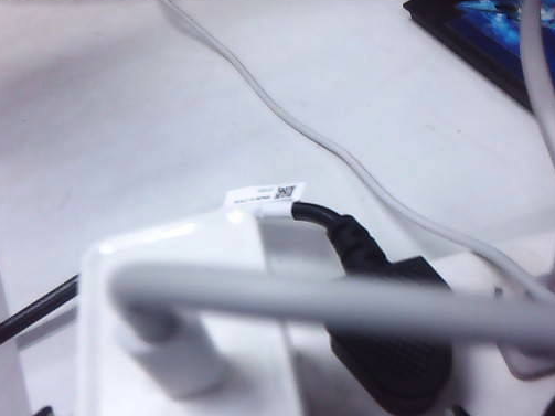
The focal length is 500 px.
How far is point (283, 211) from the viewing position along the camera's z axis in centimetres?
18.0

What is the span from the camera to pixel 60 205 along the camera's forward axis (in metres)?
0.235

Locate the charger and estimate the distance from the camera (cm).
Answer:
(193, 354), 7.0 cm

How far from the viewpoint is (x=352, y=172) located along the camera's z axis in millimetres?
226

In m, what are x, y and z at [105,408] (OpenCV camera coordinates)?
(-0.026, 0.031, 0.077)

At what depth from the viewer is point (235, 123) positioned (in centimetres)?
25.5

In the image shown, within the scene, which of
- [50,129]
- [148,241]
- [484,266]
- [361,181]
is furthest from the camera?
[50,129]

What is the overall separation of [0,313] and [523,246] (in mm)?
199

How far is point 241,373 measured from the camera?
0.255 feet

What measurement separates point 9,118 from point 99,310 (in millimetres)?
231

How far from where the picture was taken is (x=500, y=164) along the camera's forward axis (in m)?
0.217

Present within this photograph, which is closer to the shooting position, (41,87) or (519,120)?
(519,120)

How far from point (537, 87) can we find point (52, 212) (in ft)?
0.663

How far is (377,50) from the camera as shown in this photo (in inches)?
10.85

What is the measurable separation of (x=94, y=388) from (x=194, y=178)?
16.1 cm

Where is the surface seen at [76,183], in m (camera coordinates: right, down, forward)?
(-0.094, -0.011, 0.242)

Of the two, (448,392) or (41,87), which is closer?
(448,392)

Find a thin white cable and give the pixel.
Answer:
[382,310]

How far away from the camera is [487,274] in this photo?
0.504 feet
